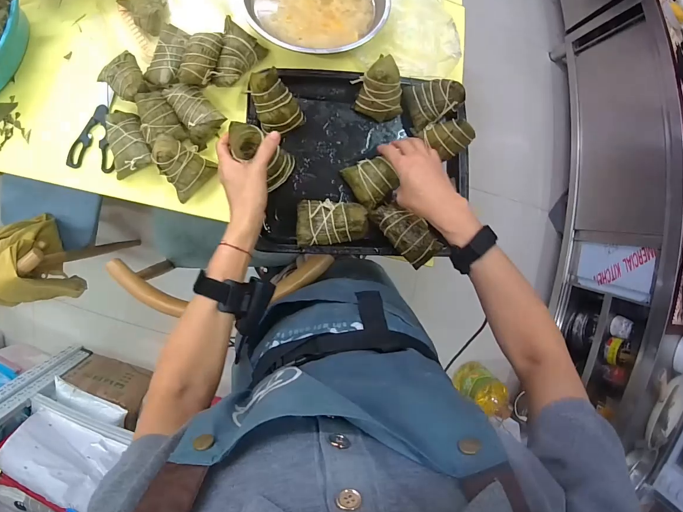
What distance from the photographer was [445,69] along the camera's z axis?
49.8 cm

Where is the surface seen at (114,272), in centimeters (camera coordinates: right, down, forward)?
(-42.1, 3.7, 58.4)

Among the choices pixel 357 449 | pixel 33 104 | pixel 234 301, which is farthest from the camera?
pixel 33 104

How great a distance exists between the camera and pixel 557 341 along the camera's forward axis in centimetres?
30.5

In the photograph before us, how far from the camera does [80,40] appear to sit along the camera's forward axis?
0.457 m

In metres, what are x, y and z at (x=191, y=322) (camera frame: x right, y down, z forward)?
(-0.150, 0.070, 0.342)

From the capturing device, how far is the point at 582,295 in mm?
1215

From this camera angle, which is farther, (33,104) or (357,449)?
(33,104)

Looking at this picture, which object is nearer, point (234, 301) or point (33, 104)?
point (234, 301)

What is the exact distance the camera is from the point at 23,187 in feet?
2.239

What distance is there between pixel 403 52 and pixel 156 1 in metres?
0.426

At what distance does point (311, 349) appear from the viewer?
0.378 m

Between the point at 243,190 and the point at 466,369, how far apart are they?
4.380 feet

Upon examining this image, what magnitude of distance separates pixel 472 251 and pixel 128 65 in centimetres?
55.3

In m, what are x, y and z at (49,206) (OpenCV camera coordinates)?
(-0.790, -0.126, 0.745)

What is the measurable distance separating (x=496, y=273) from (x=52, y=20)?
0.887 meters

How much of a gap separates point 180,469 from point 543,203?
1690 mm

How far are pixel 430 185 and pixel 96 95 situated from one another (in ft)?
1.826

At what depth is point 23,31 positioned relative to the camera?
386 mm

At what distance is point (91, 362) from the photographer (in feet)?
3.868

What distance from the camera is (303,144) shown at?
1.788 ft

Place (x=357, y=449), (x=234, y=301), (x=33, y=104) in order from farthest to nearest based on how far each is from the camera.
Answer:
(x=33, y=104), (x=234, y=301), (x=357, y=449)
